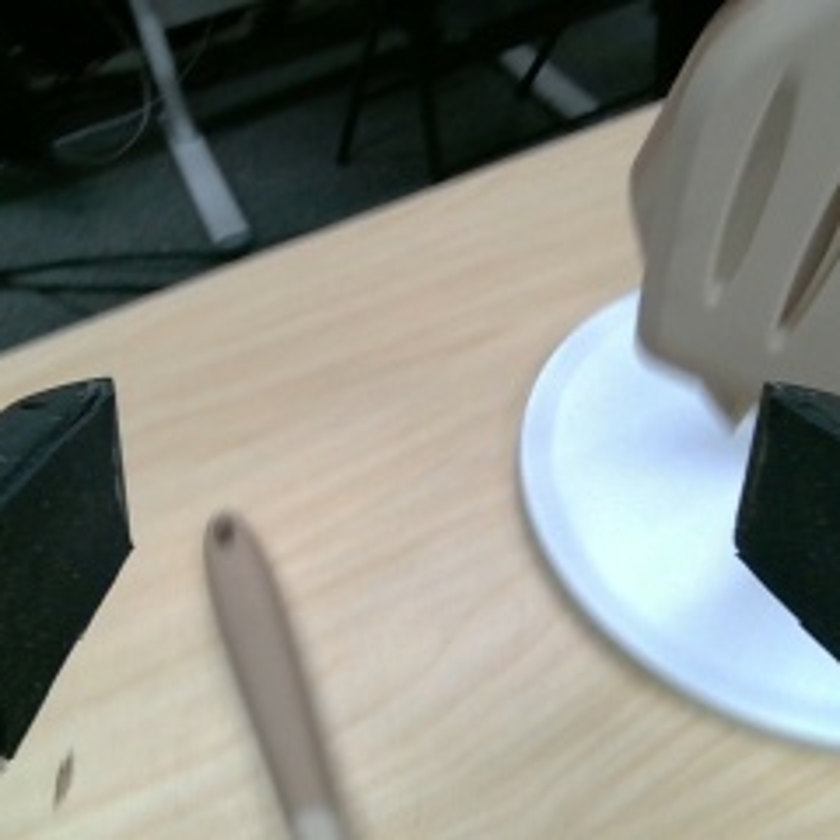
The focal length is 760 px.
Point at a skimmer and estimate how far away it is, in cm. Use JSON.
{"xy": [274, 673], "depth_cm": 25.6}
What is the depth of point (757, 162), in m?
0.159
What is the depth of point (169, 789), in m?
0.251
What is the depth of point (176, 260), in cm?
141.7
